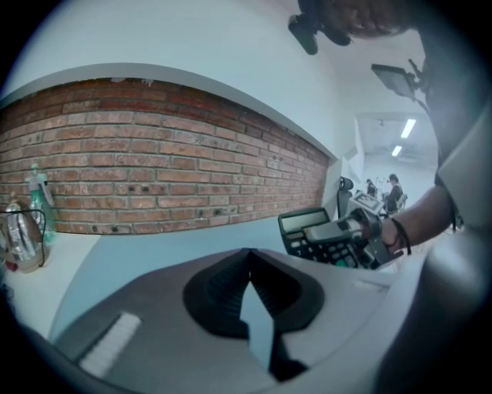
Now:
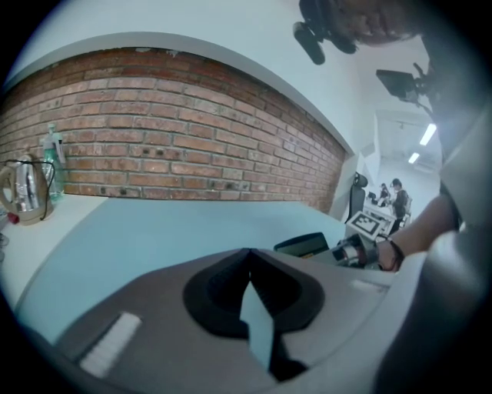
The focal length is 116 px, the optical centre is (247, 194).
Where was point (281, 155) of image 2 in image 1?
[266, 174]
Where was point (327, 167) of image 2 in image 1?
[312, 176]
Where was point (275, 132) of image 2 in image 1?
[258, 153]
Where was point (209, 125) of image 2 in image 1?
[191, 156]
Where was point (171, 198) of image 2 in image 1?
[161, 231]
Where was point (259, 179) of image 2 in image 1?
[246, 201]
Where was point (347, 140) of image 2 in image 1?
[329, 148]
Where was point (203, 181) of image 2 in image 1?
[191, 211]
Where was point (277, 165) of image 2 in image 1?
[263, 184]
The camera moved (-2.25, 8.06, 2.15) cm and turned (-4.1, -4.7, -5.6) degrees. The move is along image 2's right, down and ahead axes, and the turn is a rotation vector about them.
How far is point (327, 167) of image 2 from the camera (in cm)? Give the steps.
Match in image 1: (312, 176)
Lens distortion: too large to triangulate
Depth by eye ≈ 107.0 cm
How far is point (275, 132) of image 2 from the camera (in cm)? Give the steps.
Match in image 1: (258, 153)
Lens distortion: too large to triangulate
Depth by eye ≈ 63.8 cm
